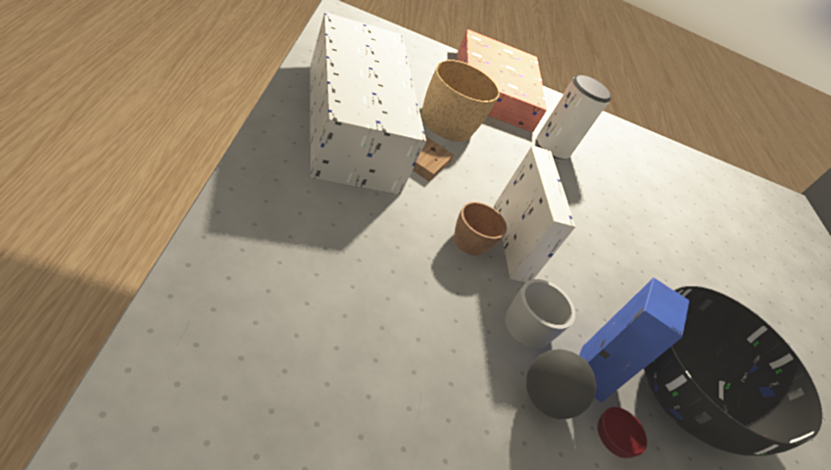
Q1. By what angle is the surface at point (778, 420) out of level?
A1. Approx. 63°

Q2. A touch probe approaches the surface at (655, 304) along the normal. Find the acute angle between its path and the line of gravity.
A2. Approx. 0°

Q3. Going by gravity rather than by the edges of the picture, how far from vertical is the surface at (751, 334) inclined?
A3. Approx. 8°

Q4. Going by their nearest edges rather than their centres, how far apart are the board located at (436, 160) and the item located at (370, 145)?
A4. Approx. 0.006 m

